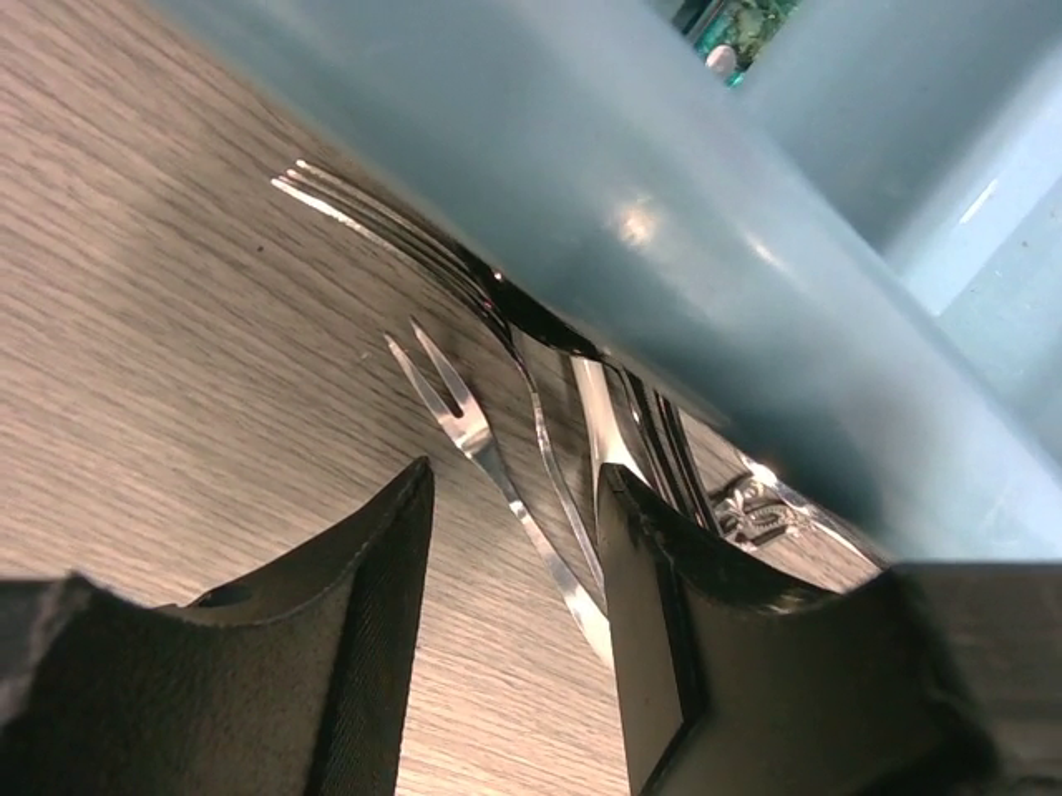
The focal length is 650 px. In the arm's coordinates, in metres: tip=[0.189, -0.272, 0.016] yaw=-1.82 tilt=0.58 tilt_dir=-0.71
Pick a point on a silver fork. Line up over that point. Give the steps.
Silver fork: pixel (470, 431)
Where the gripper would land: (510, 468)
Gap right in the picture ≈ -0.009 m
Gap up in the picture ≈ 0.011 m
Picture right, in the arm's axes = (cos(yaw), sin(yaw)) = (cos(-1.82), sin(-1.82)) = (-0.247, -0.969)
Picture up, in the arm's axes = (-sin(yaw), cos(yaw)) = (0.969, -0.247)
Move = gap right · picture right + gap up · picture up = -0.009 · (-0.247, -0.969) + 0.011 · (0.969, -0.247) = (0.013, 0.006) m
New position = tip + move = (0.189, -0.272) + (0.013, 0.006) = (0.202, -0.266) m
Distance to move = √(0.013² + 0.006²) = 0.014 m
Lined up before the move (within 0.02 m)? 0.014 < 0.02, so yes
